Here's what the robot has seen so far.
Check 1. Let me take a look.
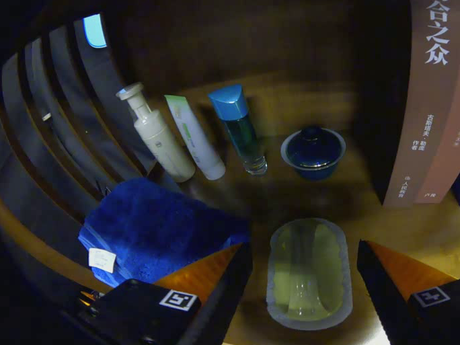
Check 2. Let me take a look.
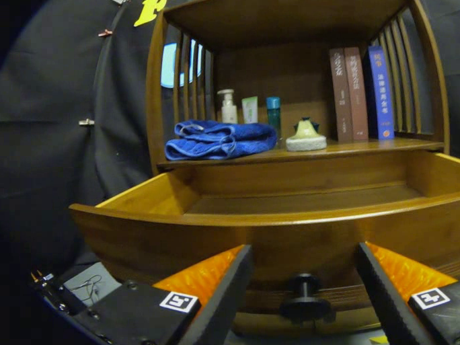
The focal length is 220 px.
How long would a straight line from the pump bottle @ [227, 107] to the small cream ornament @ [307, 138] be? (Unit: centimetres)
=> Estimated: 32.4 cm.
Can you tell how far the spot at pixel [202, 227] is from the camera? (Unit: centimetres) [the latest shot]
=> About 15.5 cm.
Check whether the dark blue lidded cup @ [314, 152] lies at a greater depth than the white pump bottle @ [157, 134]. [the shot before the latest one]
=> no
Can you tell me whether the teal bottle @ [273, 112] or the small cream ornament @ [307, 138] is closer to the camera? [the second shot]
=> The small cream ornament is closest.
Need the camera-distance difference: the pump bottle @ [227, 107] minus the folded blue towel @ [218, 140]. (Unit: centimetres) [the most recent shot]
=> 23.9 cm behind.
